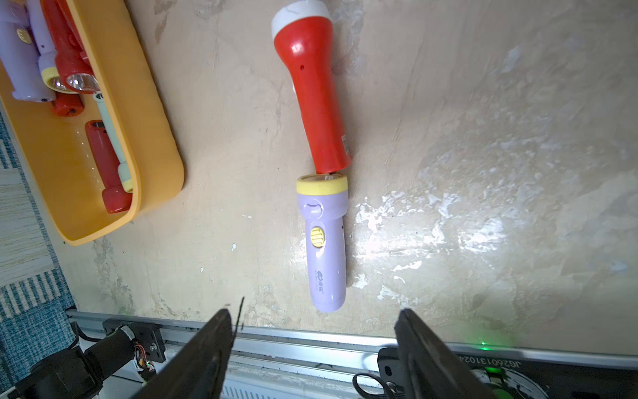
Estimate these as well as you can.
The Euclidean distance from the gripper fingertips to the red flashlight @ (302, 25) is 17.7 cm.
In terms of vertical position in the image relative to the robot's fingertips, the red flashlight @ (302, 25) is further up.
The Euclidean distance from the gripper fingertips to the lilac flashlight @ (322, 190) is 10.4 cm.
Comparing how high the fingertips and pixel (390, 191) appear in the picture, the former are lower.
